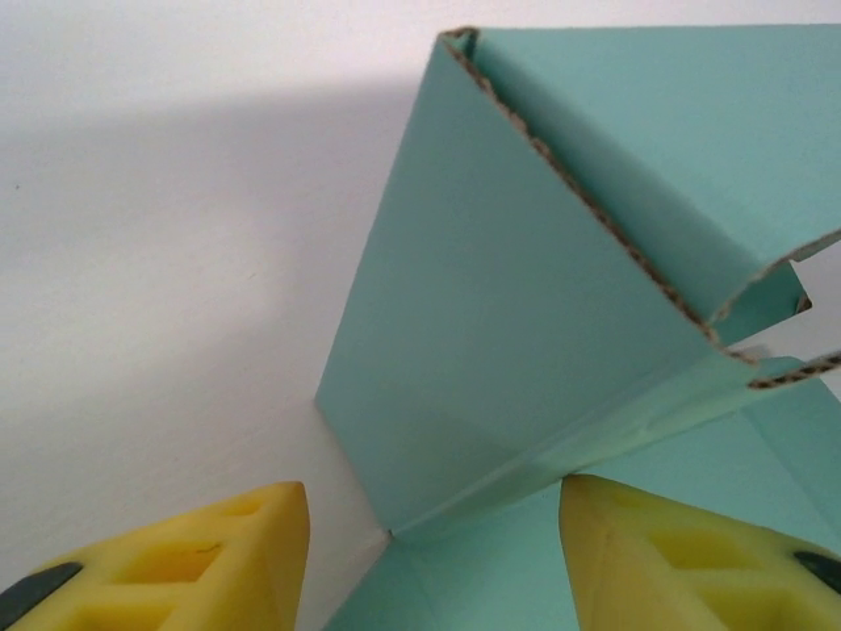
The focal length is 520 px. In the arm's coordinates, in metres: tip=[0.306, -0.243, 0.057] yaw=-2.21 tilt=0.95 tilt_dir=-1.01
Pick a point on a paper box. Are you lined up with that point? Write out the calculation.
Paper box: pixel (526, 327)
Where the gripper would land, going straight down: (427, 506)
Offset right in the image: about -0.009 m (measured in the arm's xy plane; from this camera angle, the point appears right of the landing spot)
Offset up in the image: about 0.017 m
Image right, in the arm's axes = (cos(yaw), sin(yaw)) = (cos(-2.21), sin(-2.21)) = (-0.597, -0.803)
Image up, in the arm's axes = (-sin(yaw), cos(yaw)) = (0.803, -0.597)
Move = offset right * image right + offset up * image up = -0.009 * (-0.597, -0.803) + 0.017 * (0.803, -0.597) = (0.019, -0.003) m
Goal = tip + move = (0.306, -0.243) + (0.019, -0.003) = (0.325, -0.246) m
Length of the move = sqrt(0.019^2 + (-0.003)^2) = 0.019 m
Lined up (within 0.02 m)? 0.019 < 0.02, so yes
